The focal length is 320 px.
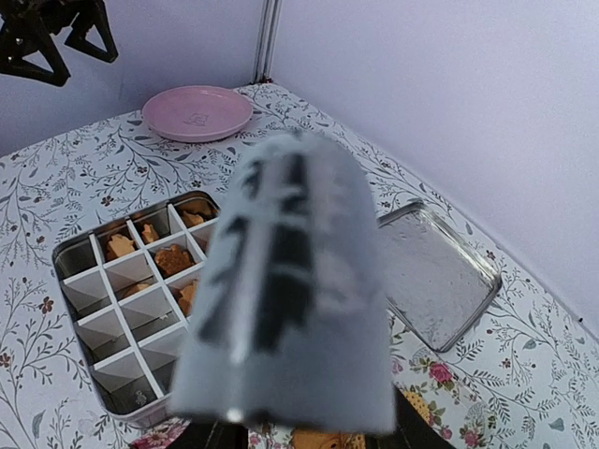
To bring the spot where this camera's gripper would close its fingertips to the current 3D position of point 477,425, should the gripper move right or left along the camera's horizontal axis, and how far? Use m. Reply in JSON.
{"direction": "right", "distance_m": 0.180}

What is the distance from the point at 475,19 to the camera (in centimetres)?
36.4

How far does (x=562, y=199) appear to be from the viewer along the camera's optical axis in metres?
0.369

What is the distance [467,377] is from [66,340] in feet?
1.364

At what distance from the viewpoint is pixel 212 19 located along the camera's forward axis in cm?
57.3

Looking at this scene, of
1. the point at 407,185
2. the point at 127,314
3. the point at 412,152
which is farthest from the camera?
the point at 412,152

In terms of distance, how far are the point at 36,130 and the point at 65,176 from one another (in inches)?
8.16

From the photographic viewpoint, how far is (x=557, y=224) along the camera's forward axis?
15.25 inches

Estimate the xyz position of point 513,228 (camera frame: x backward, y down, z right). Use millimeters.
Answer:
(-450, 11, 354)

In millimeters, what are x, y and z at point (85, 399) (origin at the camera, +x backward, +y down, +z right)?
(-205, 156, -188)

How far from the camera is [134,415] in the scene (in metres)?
0.170

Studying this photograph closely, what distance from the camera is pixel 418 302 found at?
34.8 centimetres

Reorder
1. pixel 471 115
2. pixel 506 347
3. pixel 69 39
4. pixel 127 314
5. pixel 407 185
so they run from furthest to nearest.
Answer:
1. pixel 407 185
2. pixel 471 115
3. pixel 506 347
4. pixel 69 39
5. pixel 127 314

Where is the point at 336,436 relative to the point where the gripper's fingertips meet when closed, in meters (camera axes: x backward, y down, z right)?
(-0.129, 0.125, 0.028)

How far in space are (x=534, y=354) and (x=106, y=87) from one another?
0.844 metres

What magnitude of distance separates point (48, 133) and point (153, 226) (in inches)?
16.50

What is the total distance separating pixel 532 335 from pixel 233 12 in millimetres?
817

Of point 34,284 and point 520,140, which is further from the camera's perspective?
point 520,140

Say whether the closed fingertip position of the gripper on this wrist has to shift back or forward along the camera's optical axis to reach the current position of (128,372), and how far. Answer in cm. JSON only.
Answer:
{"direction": "forward", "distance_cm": 12.1}

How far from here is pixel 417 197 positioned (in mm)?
498

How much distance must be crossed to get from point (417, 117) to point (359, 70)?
5.93 inches

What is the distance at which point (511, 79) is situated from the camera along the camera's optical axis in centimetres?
36.8

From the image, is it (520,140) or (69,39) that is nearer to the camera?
(69,39)

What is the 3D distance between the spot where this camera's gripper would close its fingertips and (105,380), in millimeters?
202

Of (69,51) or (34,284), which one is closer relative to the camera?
(34,284)

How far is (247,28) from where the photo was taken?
645 millimetres

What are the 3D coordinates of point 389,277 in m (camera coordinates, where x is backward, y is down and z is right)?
(-0.368, 0.066, 0.107)
